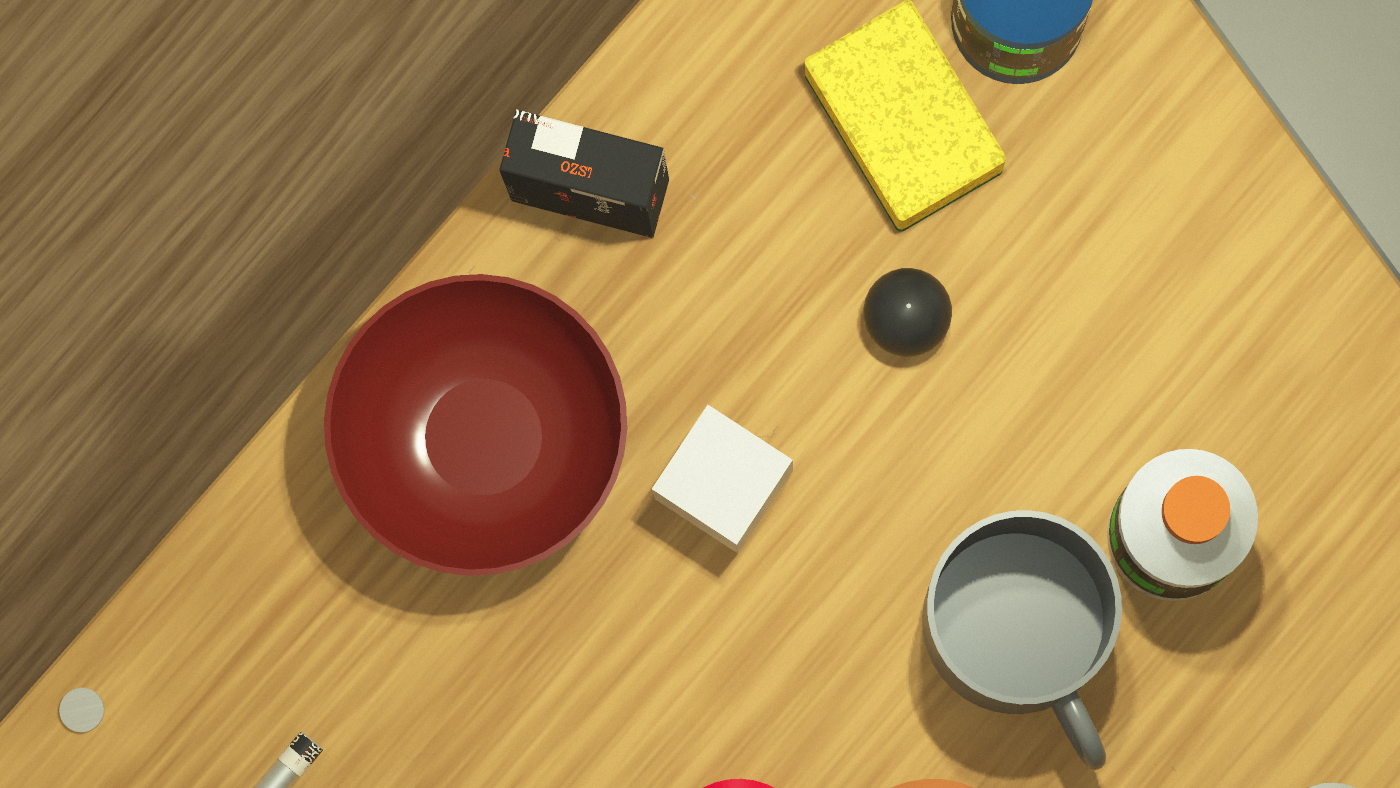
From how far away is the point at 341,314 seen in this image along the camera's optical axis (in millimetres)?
2944

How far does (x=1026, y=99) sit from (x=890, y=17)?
8.3 cm

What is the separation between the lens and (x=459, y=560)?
2.03 metres

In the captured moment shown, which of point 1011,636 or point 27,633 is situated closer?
point 1011,636

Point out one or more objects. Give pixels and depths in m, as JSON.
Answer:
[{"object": "sponge", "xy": [904, 115], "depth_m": 2.055}, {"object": "mug", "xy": [1025, 619], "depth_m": 2.054}]

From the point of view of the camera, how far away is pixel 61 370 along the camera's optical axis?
2944 mm

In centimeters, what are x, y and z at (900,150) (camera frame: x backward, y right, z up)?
(-205.3, 9.6, 11.7)

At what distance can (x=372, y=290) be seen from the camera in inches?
115.98

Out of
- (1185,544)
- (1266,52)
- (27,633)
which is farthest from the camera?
(27,633)

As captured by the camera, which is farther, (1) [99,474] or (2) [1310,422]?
(1) [99,474]

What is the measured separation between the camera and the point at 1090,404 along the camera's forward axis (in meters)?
2.07

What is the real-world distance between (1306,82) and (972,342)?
20.5 cm

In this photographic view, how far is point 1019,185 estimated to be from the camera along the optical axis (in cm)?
208.5

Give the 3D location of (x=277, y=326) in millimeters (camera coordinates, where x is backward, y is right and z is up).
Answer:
(-2944, -291, 46)

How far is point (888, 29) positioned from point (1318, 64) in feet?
0.69

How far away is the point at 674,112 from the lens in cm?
209.4

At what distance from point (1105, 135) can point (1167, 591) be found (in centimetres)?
23.3

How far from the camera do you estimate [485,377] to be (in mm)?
2075
